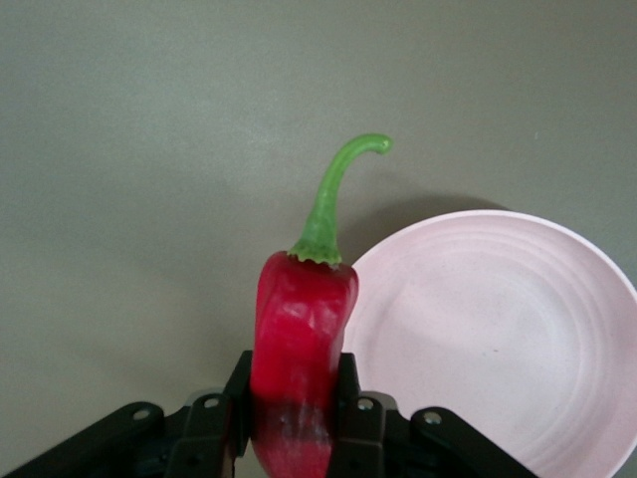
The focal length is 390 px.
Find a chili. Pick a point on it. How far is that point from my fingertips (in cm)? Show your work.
Where the fingertips would meet: pixel (297, 389), depth ~ 16.4 cm
Chili: pixel (298, 319), depth ~ 11.4 cm
Ahead = object depth - fingertip depth = 11.4 - 16.4 = -5.0 cm
Right of the fingertips ~ 0.3 cm
Down from the fingertips ~ -4.0 cm
Total distance = sqrt(ahead**2 + right**2 + down**2) = sqrt((-5.0)**2 + 0.3**2 + (-4.0)**2) = 6.4 cm
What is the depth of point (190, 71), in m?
0.232
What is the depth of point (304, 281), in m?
0.118
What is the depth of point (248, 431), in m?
0.135
